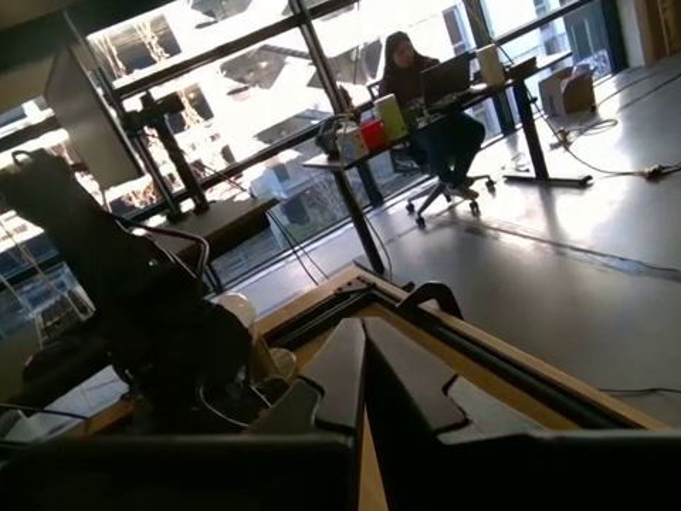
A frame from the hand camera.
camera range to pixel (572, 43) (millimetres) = 4700
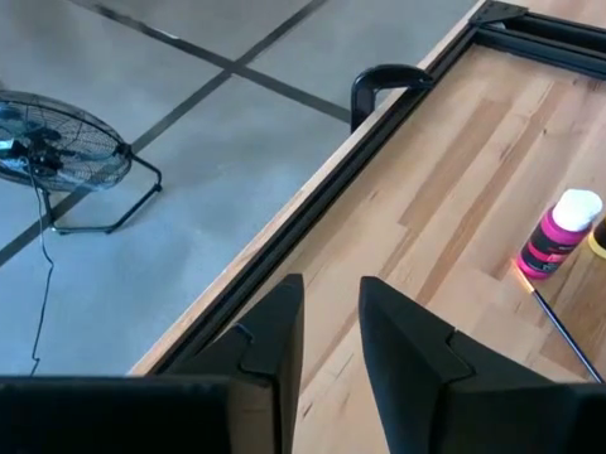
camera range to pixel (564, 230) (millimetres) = 317
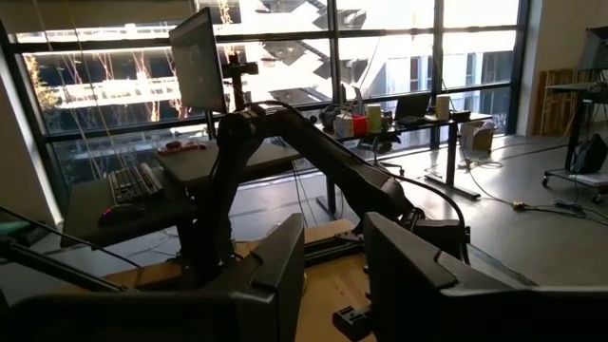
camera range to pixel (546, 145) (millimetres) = 4394
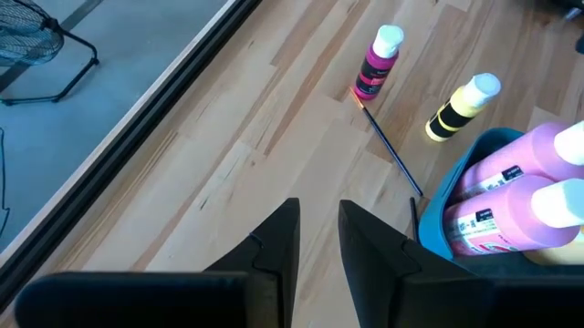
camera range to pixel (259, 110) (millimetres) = 375
